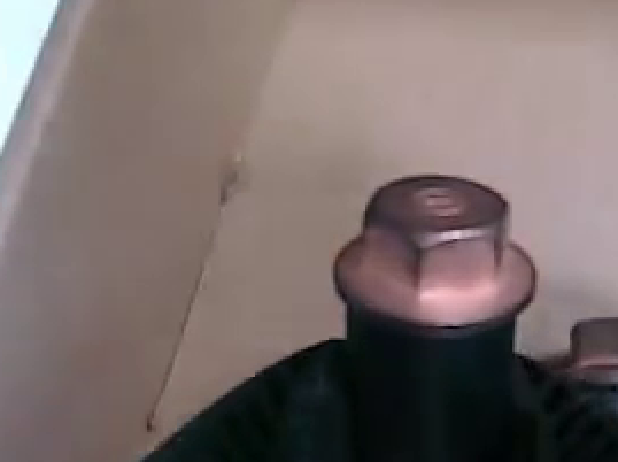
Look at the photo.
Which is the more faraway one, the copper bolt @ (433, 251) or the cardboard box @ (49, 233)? cardboard box
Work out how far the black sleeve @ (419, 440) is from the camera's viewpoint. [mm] 120
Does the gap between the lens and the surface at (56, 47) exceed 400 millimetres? No.
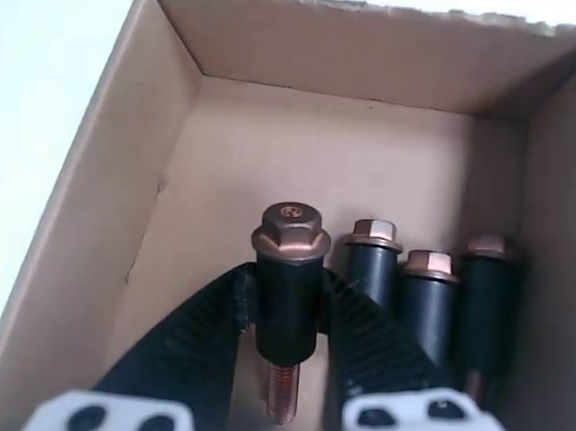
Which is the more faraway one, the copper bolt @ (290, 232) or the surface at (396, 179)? surface at (396, 179)
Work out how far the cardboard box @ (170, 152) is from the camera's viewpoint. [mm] 204
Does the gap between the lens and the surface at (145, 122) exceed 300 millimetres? No.
